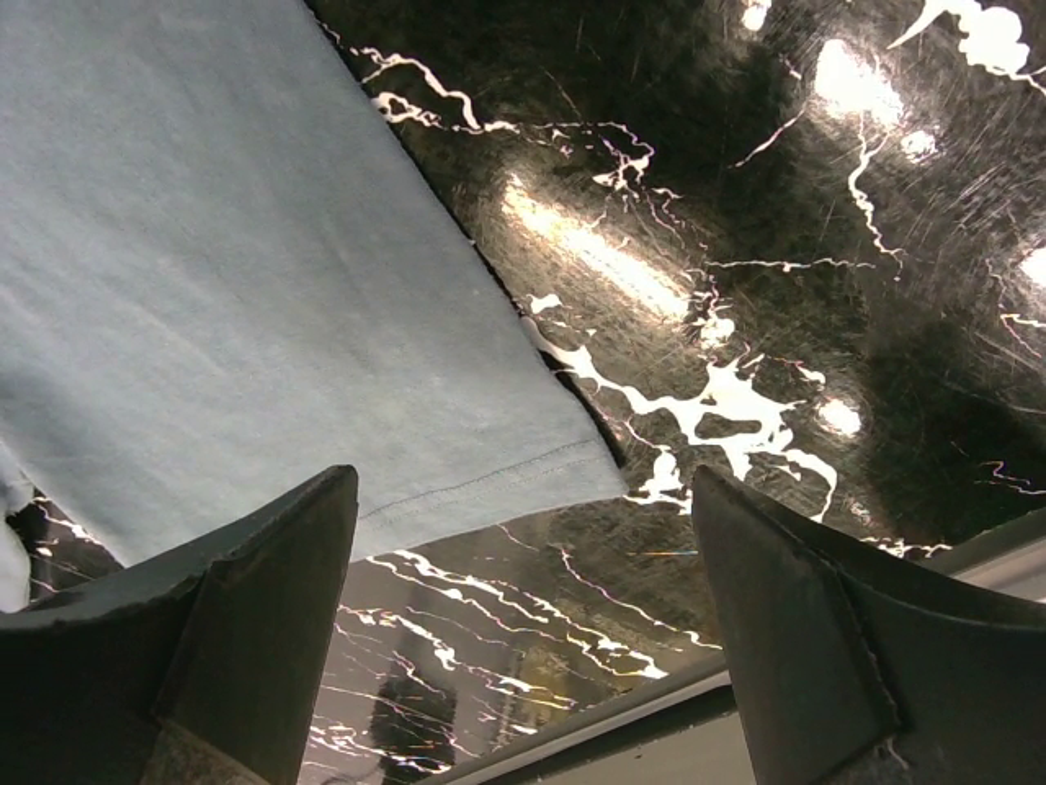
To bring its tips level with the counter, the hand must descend 0.038 metres.
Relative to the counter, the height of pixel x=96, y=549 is 0.000 metres.
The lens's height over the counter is 0.133 metres.
